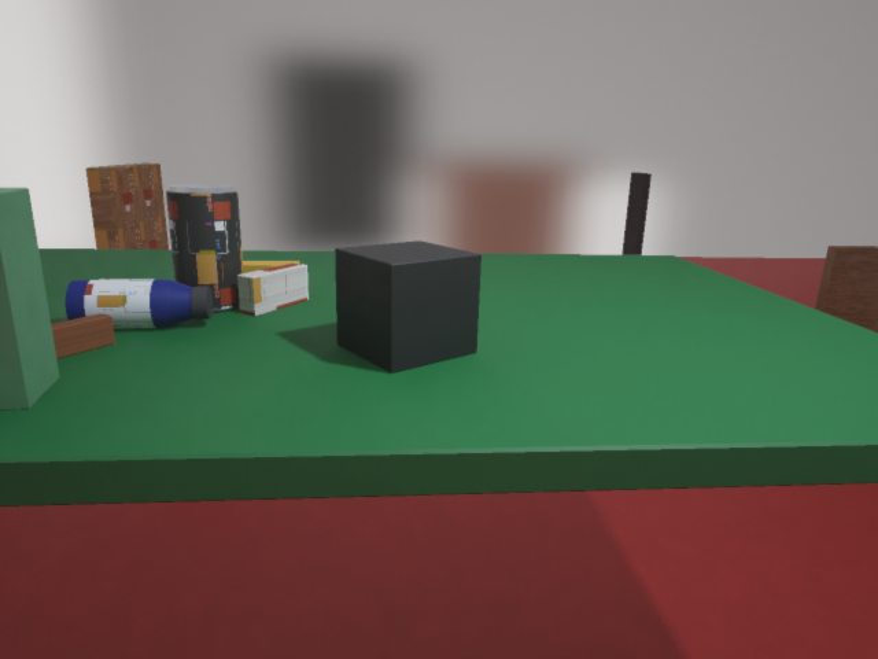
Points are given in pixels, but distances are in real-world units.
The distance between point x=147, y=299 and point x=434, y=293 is 26 cm.
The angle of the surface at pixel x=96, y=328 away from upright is 0 degrees.
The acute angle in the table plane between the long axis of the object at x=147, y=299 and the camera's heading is 80 degrees.
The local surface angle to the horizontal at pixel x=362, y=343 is 90 degrees.
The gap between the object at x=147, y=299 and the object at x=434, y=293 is 13 cm.
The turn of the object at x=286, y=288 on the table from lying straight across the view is 61 degrees.
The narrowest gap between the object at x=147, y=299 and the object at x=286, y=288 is 3 cm.
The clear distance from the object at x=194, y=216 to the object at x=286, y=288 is 1 cm.
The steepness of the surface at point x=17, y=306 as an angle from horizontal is 89 degrees.
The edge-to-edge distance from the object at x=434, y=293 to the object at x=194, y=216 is 16 cm.
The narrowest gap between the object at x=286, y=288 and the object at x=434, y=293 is 13 cm.
